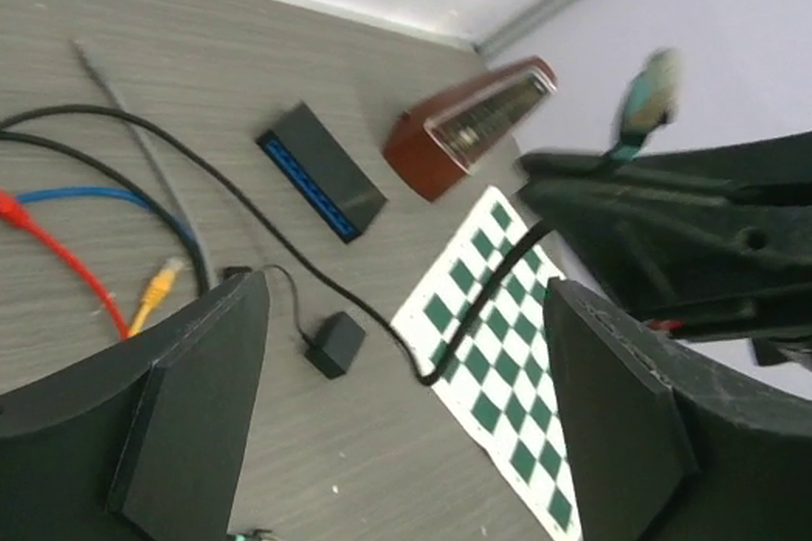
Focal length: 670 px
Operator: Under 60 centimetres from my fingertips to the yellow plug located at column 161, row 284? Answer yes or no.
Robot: yes
